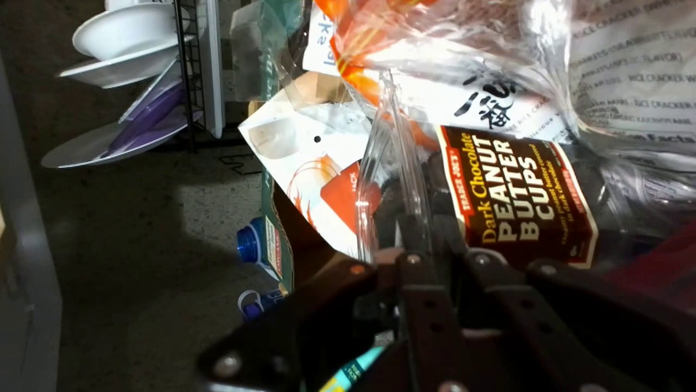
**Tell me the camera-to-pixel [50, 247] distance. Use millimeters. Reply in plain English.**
Somewhere near 856mm.

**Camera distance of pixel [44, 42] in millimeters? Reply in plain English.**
About 755mm.

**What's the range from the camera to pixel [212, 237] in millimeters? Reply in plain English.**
Approximately 1053mm.

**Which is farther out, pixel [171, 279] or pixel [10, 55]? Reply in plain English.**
Farther: pixel [171, 279]

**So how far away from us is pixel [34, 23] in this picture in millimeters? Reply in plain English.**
Approximately 742mm.

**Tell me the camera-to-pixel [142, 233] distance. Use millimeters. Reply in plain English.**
954mm.

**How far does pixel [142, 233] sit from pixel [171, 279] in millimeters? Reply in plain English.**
About 133mm, straight-line.

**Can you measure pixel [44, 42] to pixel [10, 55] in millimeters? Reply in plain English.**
About 60mm.

